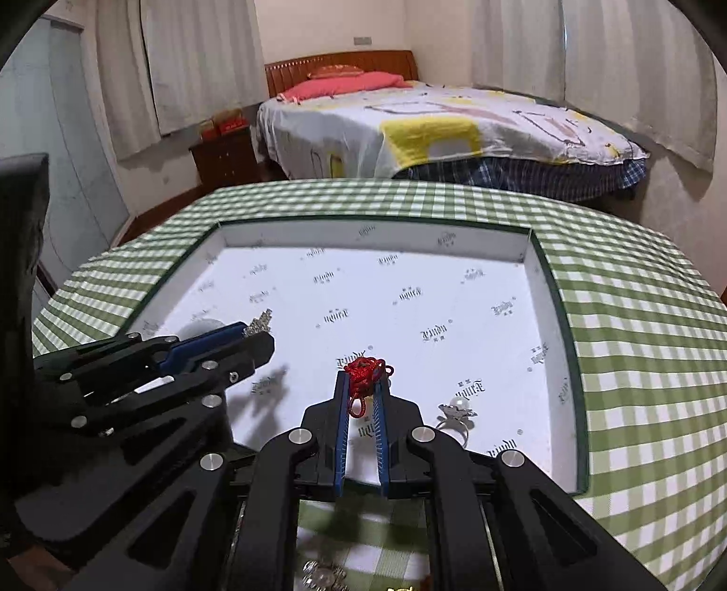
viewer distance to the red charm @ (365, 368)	0.12 m.
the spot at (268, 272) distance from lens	0.27 m.
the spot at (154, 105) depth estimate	1.39 m.
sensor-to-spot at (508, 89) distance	1.33 m.
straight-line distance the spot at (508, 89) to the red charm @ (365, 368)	2.04 m.
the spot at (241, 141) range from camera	1.74 m.
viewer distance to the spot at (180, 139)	1.76 m.
